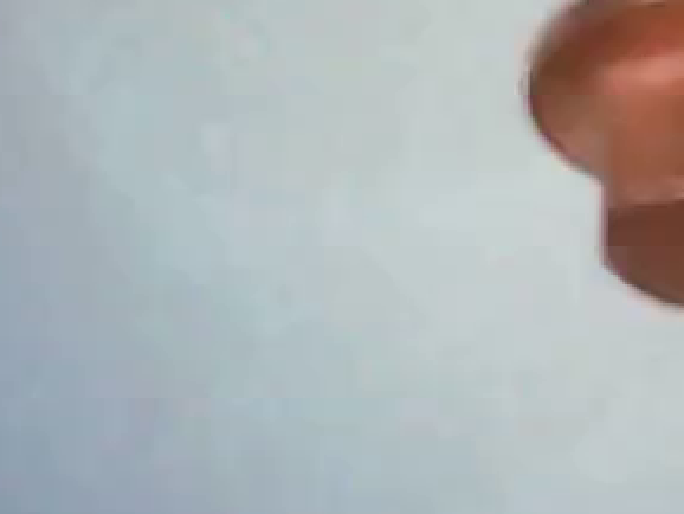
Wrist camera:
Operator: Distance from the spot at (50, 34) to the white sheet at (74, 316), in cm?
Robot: 4.6 centimetres
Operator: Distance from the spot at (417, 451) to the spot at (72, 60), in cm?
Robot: 8.2 centimetres
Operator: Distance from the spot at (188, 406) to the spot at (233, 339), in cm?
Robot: 1.5 centimetres
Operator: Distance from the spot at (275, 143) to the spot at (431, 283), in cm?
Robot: 3.2 centimetres
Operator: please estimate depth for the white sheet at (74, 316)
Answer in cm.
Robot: 18.1 centimetres
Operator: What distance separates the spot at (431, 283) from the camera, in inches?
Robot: 6.6 inches
